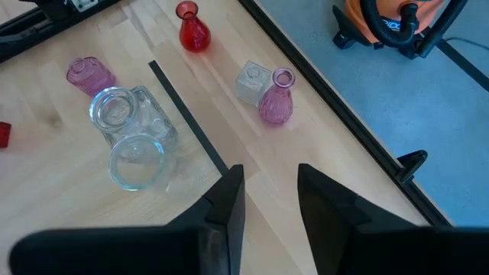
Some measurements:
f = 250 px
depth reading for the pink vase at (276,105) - 17.7 inches
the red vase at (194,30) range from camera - 20.2 inches
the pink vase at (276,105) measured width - 2.0 inches
